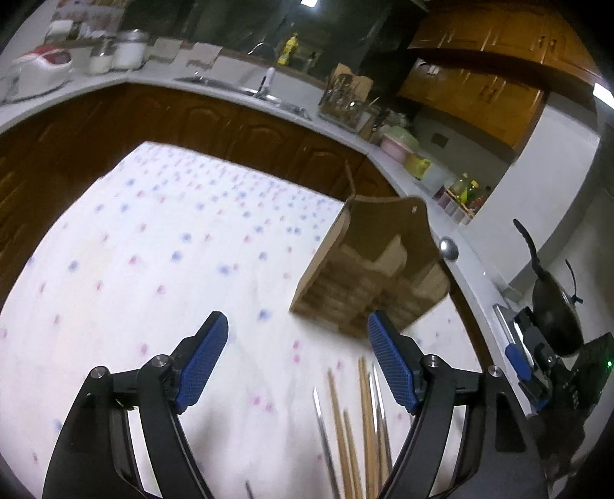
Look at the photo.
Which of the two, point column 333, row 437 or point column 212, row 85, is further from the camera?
Point column 212, row 85, by depth.

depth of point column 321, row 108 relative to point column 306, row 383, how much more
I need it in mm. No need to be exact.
1109 mm.

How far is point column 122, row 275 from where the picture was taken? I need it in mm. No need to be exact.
212 mm, roughly.

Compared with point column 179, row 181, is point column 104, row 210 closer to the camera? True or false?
true

